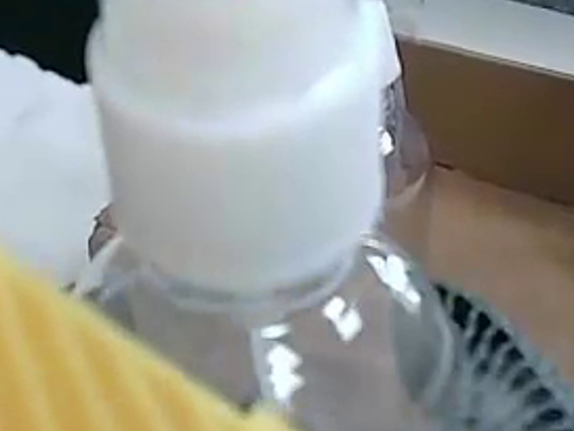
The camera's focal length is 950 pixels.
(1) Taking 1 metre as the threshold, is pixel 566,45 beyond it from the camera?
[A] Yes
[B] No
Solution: B
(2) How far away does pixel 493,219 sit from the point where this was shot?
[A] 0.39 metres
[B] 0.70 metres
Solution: A
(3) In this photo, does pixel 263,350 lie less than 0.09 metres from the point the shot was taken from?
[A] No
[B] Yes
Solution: A
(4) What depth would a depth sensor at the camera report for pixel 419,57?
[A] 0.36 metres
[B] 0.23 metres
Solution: A
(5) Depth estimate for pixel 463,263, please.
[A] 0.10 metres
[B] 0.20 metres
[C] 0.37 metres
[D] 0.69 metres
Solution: C
